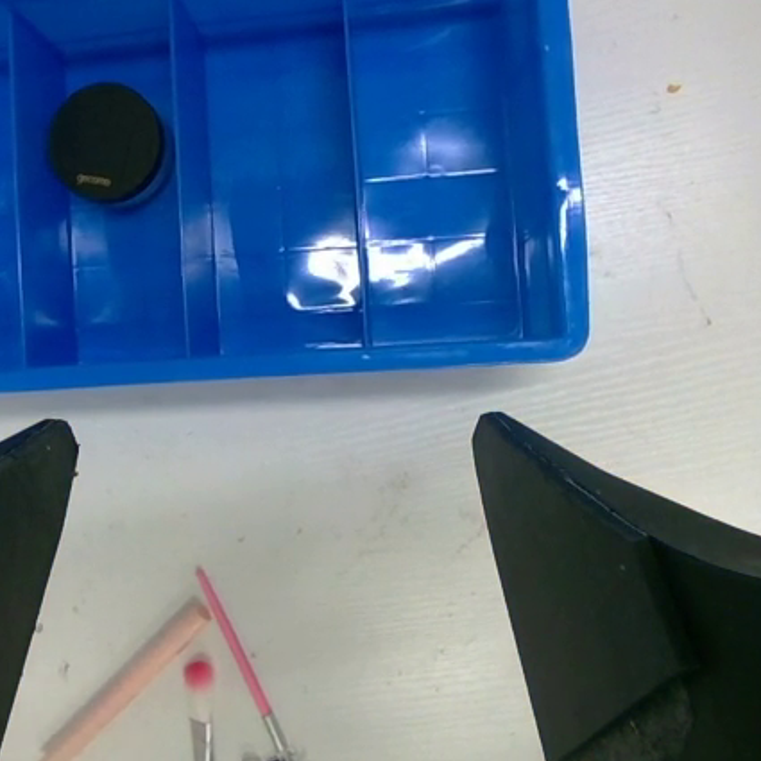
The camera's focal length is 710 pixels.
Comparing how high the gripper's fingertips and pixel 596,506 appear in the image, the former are higher.
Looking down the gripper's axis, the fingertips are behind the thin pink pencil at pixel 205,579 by 0.066m.
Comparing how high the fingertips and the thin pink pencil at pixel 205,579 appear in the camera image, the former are higher.
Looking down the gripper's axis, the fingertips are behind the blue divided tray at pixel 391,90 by 0.262m.
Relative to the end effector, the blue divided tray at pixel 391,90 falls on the right.
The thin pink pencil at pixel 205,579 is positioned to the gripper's left.
